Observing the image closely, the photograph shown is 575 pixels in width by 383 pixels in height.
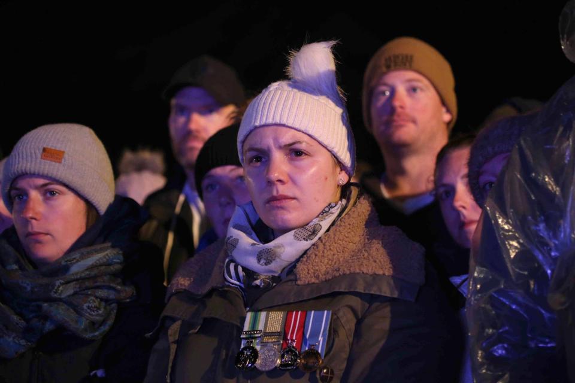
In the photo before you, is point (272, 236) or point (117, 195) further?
point (117, 195)

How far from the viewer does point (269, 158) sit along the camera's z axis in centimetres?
270

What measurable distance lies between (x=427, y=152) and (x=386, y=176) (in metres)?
0.26

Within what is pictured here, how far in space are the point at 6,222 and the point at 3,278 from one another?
730 mm

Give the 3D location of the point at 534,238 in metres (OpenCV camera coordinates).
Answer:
(0.62, 0.12, 1.94)

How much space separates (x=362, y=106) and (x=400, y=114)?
0.67 meters

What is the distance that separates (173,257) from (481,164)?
5.75 ft

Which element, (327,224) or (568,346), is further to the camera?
(327,224)

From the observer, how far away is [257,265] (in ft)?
8.67

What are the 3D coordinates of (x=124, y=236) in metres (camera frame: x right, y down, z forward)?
(-0.72, 0.20, 3.43)

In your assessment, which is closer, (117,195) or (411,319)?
(411,319)

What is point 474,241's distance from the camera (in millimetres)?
2150

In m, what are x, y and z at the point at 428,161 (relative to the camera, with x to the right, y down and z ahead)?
(0.76, -0.16, 4.18)

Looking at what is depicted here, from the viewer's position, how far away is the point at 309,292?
2.46 meters

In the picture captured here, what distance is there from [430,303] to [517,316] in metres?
0.48

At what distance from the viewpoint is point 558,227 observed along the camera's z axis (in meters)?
1.89

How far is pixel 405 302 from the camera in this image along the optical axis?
2389 millimetres

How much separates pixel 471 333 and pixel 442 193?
1.41 m

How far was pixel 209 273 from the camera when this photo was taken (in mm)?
2842

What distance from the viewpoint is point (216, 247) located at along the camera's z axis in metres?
3.02

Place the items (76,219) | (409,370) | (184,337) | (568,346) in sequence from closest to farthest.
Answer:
(568,346)
(409,370)
(184,337)
(76,219)

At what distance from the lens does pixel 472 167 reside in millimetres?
2988

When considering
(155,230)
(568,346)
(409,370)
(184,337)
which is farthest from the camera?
(155,230)
